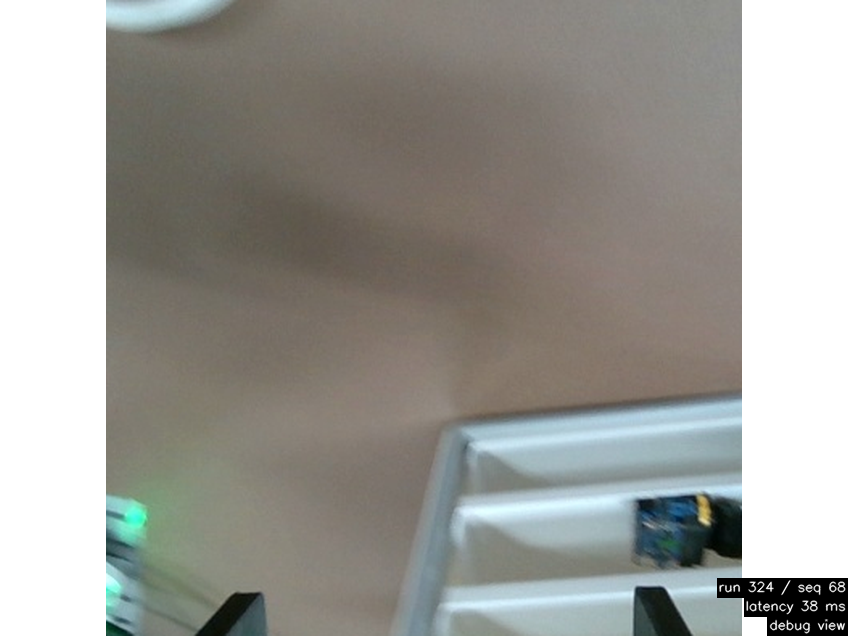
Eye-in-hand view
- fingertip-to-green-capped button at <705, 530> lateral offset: 12.7 centimetres right.
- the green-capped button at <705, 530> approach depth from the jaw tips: 17.5 centimetres.
